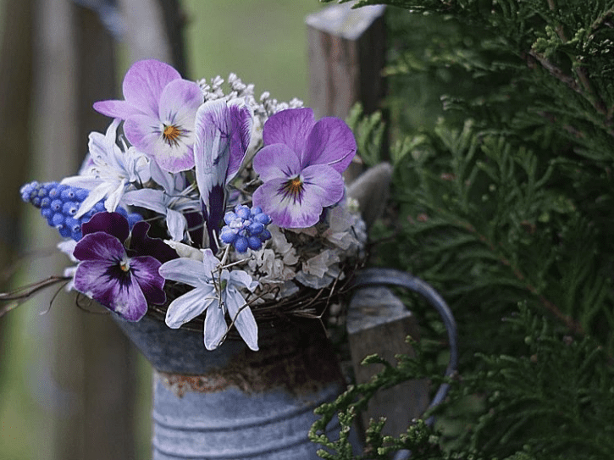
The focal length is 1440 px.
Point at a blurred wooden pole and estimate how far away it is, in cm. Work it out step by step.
Pixel: (347, 63)
Edges: (344, 4), (353, 178)
Span in pixels = sqrt((353 - 344)^2 + (178 - 4)^2) = 174 px
True span ≈ 7.5 cm
Distance = focal length * true span / span in pixels = 1440 * 7.5 / 174 = 62.1 cm
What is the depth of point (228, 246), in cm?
47.8
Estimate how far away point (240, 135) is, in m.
0.485
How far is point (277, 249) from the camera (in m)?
0.493
